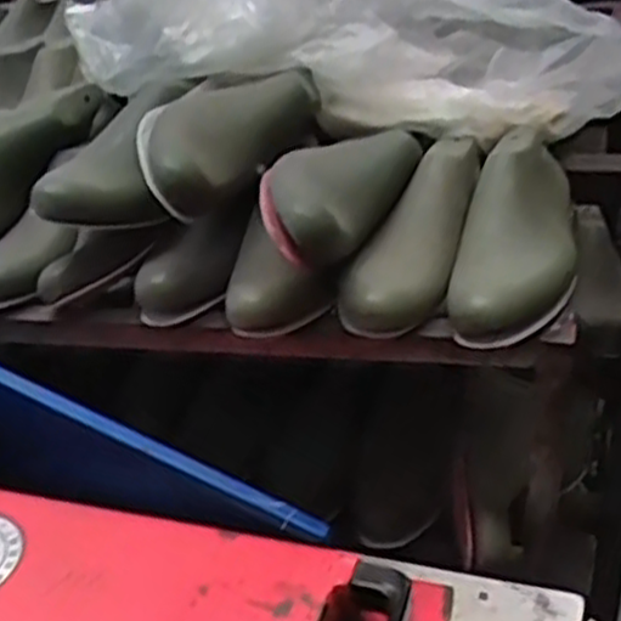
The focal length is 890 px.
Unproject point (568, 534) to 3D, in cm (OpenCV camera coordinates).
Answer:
(34.9, 30.4, 121.8)

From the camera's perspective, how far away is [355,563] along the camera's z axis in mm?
607

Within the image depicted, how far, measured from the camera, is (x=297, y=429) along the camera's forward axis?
0.96m

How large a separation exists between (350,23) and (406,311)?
13.37 inches

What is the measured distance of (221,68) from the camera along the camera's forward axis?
0.89m

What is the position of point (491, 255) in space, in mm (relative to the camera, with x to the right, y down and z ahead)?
(151, -45, 765)

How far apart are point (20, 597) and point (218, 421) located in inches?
15.63

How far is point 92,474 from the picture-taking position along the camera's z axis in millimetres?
834

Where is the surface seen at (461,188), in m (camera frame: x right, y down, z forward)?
(0.126, -0.101, 0.769)

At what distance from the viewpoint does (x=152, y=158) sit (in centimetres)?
71.6

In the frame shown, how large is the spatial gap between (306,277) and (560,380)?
224 mm

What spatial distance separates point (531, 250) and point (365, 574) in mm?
300

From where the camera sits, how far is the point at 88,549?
0.64 metres

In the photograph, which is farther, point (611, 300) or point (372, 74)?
point (611, 300)

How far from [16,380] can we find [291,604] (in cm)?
37.2

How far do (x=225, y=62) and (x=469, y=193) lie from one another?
0.28m

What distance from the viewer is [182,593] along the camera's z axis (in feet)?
1.96

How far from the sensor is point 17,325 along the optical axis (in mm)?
822

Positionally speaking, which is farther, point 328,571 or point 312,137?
point 312,137

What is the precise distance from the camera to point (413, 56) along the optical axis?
2.775 ft

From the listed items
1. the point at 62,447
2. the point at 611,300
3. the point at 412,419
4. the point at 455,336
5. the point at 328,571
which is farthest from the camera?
the point at 611,300

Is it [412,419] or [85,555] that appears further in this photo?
[412,419]

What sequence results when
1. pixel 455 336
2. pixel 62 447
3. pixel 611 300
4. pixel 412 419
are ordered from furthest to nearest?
pixel 611 300 > pixel 412 419 > pixel 62 447 > pixel 455 336
